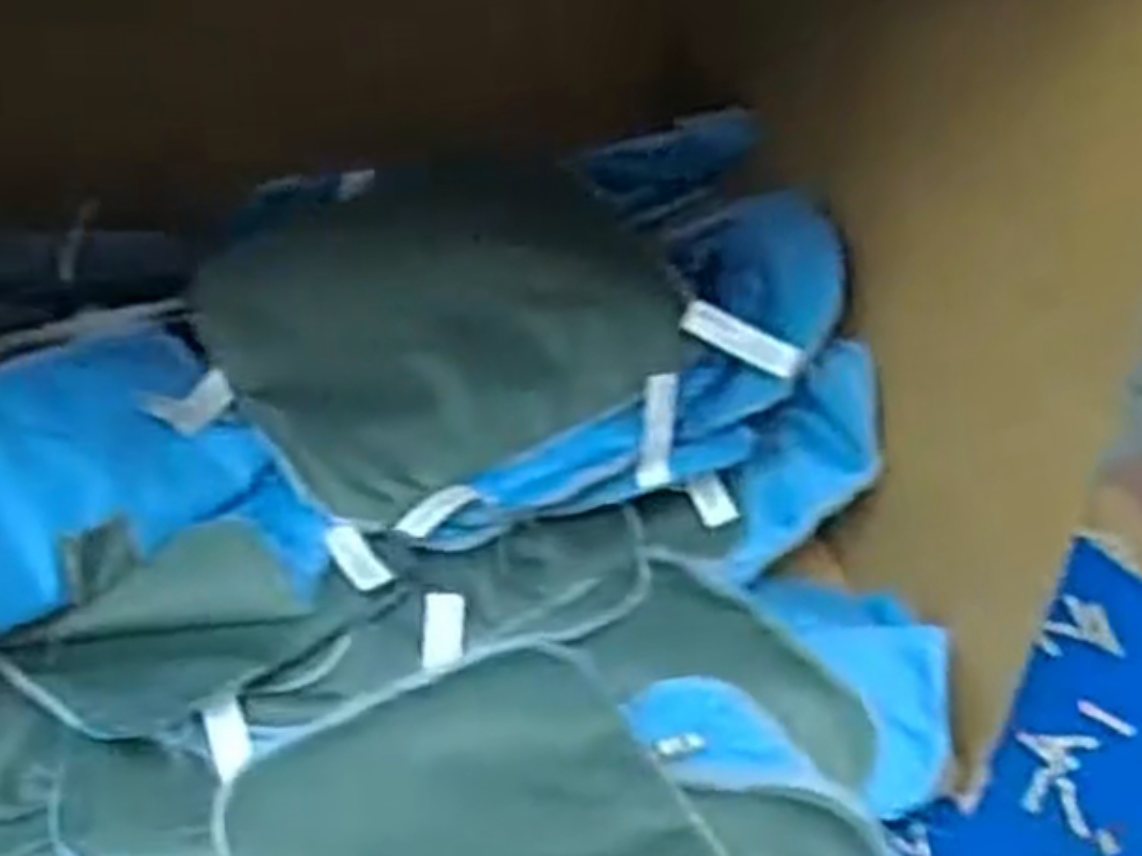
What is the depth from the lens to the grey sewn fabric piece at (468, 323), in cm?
73.6
